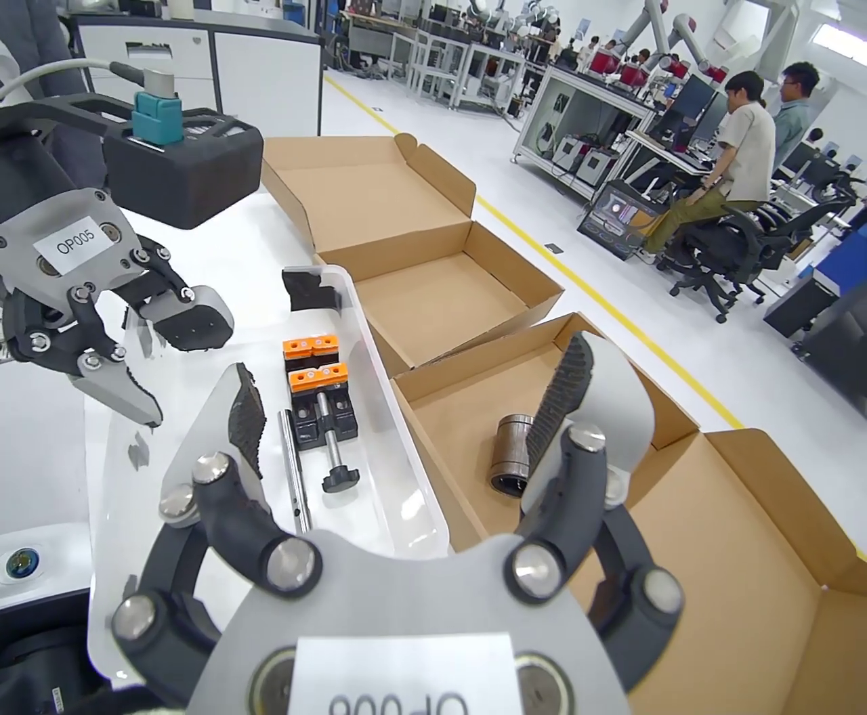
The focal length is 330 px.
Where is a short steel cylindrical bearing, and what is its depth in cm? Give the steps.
Pixel: (511, 453)
Edge pixels: (504, 494), (518, 413)
Apparent span = sqrt((518 - 504)**2 + (494 - 413)**2) = 82 px
True span ~ 8.4 cm
Depth = focal length * true span / apparent span = 330 * 8.4 / 82 = 33.8 cm
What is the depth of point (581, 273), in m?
2.260
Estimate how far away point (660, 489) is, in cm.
30.8
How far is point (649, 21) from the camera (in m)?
2.494
